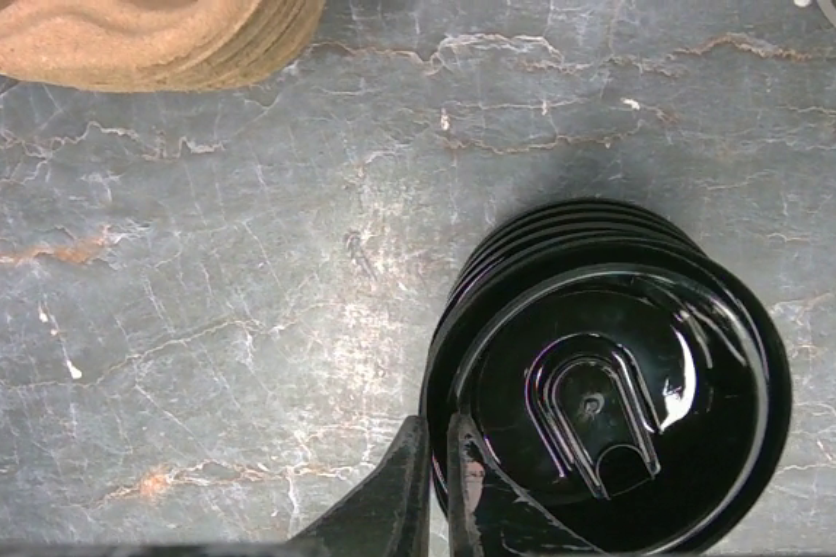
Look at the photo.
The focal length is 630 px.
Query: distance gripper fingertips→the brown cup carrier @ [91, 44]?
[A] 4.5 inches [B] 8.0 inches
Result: A
